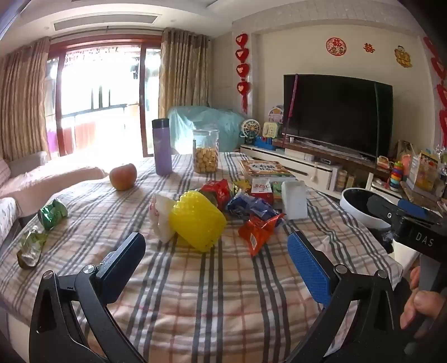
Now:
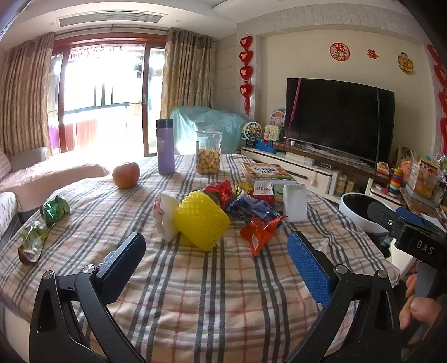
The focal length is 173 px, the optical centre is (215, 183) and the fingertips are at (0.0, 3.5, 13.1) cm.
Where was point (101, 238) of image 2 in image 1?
[98, 240]
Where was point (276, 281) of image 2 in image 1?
[275, 282]
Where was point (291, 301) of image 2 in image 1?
[291, 303]
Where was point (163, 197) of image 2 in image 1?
[159, 198]
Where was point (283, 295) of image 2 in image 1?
[283, 296]
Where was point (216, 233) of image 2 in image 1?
[212, 233]
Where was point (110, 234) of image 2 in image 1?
[107, 236]
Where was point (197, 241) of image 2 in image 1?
[194, 242]
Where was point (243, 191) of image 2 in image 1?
[240, 190]
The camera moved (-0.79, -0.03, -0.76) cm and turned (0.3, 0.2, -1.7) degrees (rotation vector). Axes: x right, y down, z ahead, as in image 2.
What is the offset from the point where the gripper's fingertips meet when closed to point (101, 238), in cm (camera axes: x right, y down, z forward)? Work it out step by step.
Match in image 1: (98, 240)
Lens distortion: too large to triangulate
Depth by eye ≈ 26.6 cm
Right of the camera ≈ -21.6 cm
Down from the camera ≈ 10.4 cm
Offset = (right, down, depth) − fingertips = (-21.6, 10.4, 26.6) − (0.0, 3.5, 13.1) = (-21.6, 6.9, 13.5) cm
Between the fingers? no
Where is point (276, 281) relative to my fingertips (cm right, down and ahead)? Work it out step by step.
Match in image 1: (275, 282)
Lens distortion: too large to triangulate
Depth by eye ≈ 20.7 cm
Right of the camera ≈ 8.7 cm
Down from the camera ≈ 14.0 cm
Offset = (right, down, depth) − fingertips = (8.7, 14.0, 20.7) − (0.0, 3.5, 13.1) = (8.7, 10.5, 7.6) cm
Between the fingers? no
